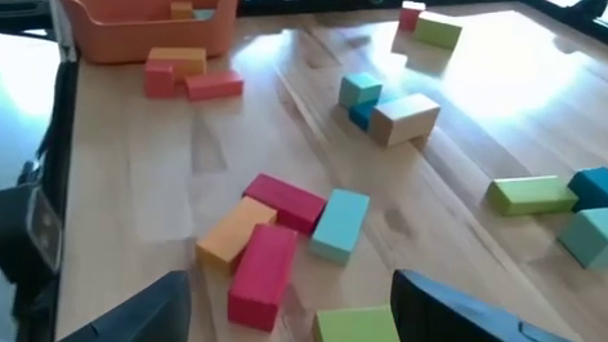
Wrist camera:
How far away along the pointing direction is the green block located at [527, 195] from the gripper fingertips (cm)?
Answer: 22.3 centimetres
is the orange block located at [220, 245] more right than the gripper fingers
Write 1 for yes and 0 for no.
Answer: 0
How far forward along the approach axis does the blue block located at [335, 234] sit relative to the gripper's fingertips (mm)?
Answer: 176 millimetres
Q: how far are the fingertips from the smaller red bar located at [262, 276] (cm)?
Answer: 14.3 centimetres
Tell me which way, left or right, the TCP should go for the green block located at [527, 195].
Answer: Right
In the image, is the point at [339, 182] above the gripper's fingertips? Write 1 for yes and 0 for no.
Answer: 1
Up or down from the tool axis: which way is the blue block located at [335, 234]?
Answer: Down
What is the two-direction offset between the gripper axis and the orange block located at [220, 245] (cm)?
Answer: 3.6 centimetres left, 6.3 centimetres down
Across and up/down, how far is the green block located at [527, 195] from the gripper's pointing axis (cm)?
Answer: 20.5 centimetres right, 4.7 centimetres down
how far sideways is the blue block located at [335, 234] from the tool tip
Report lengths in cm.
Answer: 4.4 centimetres right
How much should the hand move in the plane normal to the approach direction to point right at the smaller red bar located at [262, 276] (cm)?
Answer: 0.8 centimetres left, 6.7 centimetres down
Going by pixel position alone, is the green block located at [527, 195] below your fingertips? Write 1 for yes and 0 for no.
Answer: 0
